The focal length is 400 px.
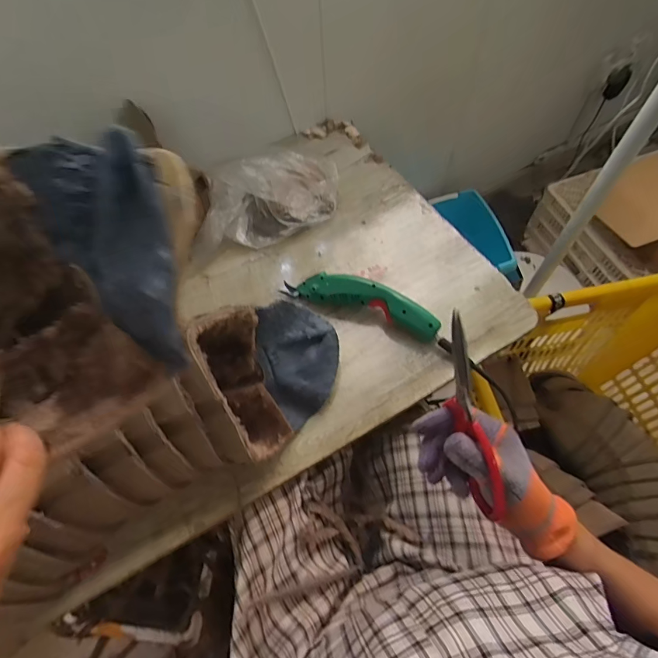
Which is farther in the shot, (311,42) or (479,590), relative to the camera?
(311,42)

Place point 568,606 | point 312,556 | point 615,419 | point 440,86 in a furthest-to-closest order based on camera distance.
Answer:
point 440,86 → point 615,419 → point 312,556 → point 568,606

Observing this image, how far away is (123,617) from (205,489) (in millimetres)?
497

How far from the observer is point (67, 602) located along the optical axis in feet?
1.432

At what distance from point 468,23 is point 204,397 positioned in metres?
1.269

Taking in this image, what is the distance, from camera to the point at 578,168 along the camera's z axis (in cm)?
138.6

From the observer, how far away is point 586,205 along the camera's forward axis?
90.0cm

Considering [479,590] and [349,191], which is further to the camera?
[349,191]

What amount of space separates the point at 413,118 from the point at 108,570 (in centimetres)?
152.8

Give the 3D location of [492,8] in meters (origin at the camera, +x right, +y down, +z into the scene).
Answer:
(0.427, -0.838, 1.049)

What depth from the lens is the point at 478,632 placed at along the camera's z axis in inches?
10.37

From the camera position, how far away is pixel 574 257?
1.164 meters

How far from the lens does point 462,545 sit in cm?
47.9

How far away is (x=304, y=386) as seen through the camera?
20.94 inches

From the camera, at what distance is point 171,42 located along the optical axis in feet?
2.241

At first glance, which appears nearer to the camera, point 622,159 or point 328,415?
point 328,415

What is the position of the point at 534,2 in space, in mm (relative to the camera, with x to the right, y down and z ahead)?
(520, -826, 1014)

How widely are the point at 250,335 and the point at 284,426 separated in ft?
0.411

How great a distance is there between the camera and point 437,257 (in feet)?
2.189

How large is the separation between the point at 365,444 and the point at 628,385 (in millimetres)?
756

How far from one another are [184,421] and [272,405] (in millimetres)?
123

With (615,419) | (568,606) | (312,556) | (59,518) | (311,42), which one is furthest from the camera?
(615,419)

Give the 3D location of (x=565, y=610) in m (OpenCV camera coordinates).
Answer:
(0.169, 0.202, 0.287)
